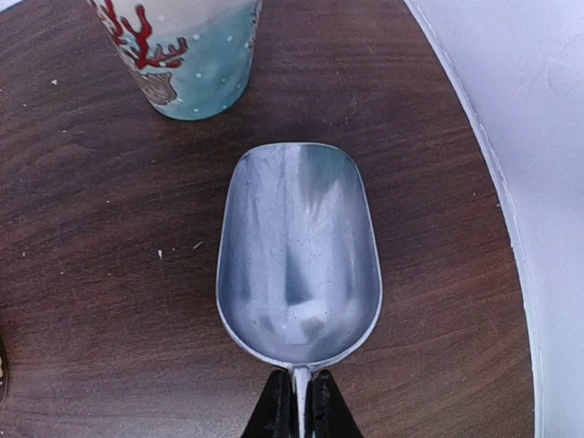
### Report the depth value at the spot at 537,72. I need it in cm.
18.3cm

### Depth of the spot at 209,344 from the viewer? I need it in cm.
16.3cm

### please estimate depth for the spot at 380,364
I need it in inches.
6.9in

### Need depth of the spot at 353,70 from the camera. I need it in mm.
216mm

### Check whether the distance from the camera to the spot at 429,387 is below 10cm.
No

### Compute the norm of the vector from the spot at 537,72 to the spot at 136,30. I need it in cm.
28.3cm

